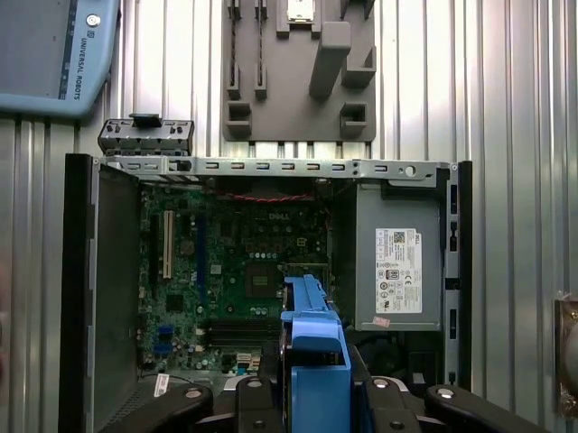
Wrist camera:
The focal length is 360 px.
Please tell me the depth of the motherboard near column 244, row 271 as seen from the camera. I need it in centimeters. about 46 centimeters
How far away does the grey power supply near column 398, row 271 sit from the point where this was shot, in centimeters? about 33 centimeters
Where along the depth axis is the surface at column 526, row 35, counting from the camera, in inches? about 20 inches
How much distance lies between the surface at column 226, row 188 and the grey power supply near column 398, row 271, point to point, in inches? about 7 inches
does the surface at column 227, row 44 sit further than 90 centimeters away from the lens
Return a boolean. false
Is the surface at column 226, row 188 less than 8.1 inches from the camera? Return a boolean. false
